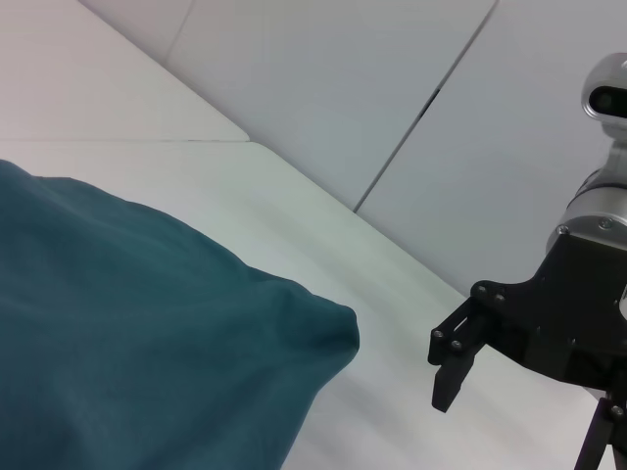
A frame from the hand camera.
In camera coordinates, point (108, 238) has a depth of 34 cm.
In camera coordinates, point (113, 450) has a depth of 22 cm.
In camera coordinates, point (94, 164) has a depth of 53 cm.
